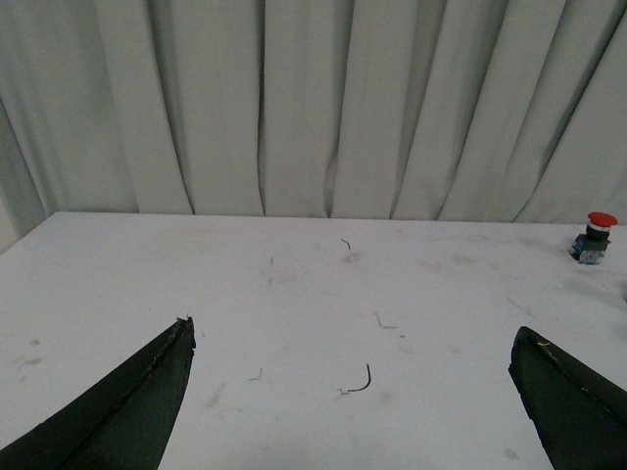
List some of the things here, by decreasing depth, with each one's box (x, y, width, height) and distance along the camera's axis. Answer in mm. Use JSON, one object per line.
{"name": "red emergency stop button", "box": [588, 212, 30, 17], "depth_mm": 577}
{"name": "gray curtain", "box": [0, 0, 627, 250], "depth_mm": 575}

